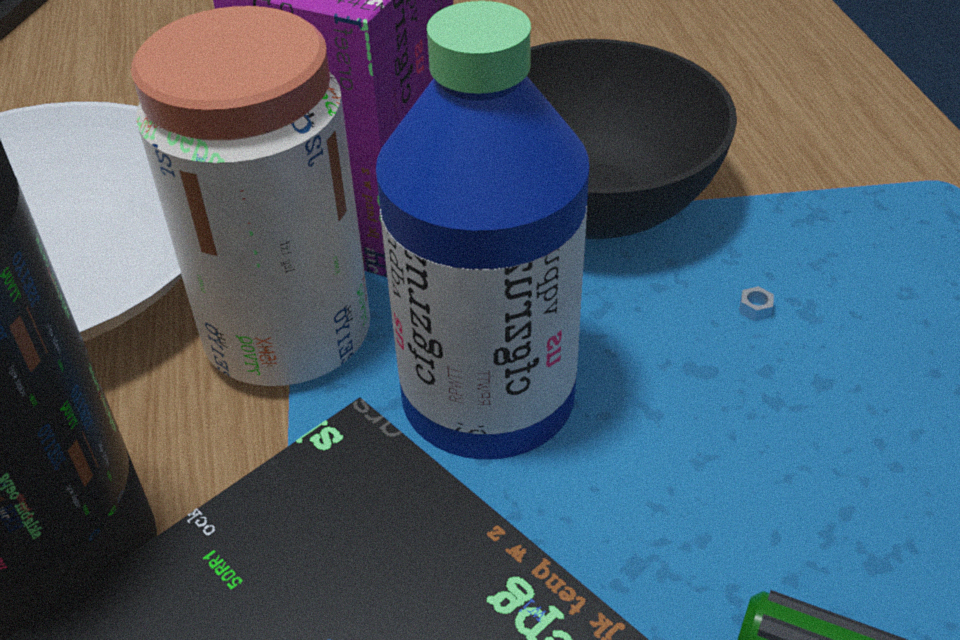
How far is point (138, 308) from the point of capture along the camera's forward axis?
41.3 centimetres

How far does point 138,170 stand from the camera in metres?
0.505

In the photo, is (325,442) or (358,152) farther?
(358,152)

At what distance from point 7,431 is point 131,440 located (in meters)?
0.127

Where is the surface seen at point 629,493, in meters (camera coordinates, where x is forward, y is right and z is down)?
(0.379, 0.054, 0.062)

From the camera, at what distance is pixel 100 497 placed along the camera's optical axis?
0.323 m

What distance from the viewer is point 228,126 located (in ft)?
1.087

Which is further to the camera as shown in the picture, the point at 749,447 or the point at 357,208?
the point at 357,208

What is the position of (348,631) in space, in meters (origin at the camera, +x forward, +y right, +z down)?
(0.317, -0.040, 0.094)

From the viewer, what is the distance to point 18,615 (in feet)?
1.064

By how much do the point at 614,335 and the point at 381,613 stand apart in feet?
0.543

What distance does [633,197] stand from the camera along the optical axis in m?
0.426

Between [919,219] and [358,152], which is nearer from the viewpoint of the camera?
[358,152]

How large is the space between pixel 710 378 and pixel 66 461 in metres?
0.240

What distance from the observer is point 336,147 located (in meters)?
0.363

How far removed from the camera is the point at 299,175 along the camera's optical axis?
1.152 ft

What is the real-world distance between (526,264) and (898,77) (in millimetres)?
348
